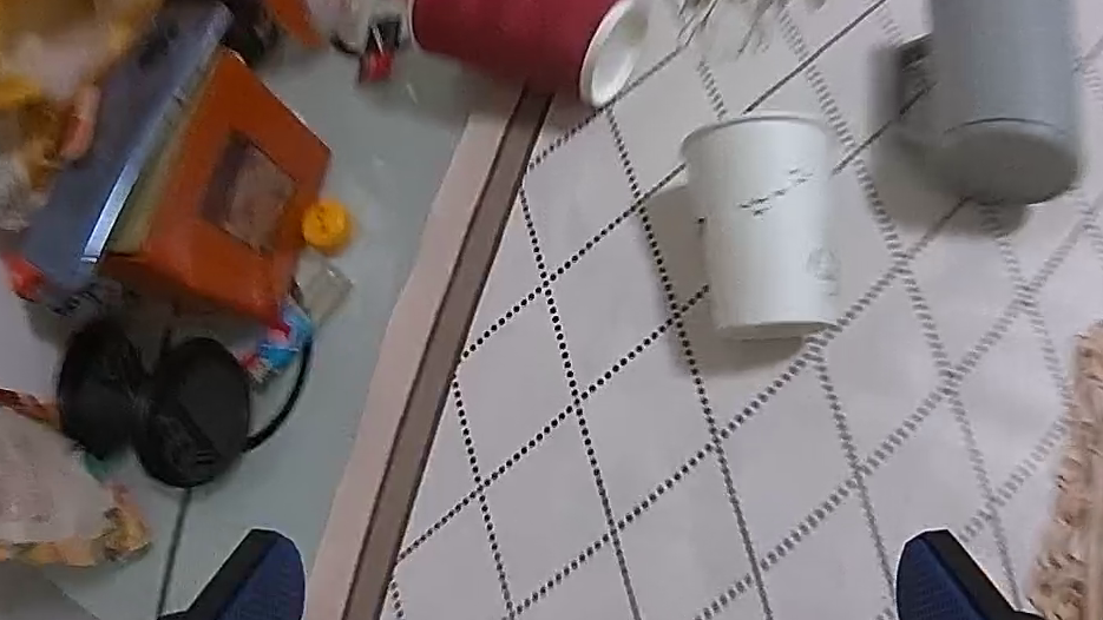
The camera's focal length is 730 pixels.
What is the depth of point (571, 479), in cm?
33.7
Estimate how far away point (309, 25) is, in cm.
42.3
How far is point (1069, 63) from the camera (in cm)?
27.8
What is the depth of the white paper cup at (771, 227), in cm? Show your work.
Actual span ≈ 5.6 cm
Edge pixels: (700, 229), (829, 227)
Span in pixels = sqrt((829 - 700)^2 + (229 - 227)^2) = 129 px
Depth = focal length * actual span / span in pixels = 730 * 5.6 / 129 = 31.7 cm
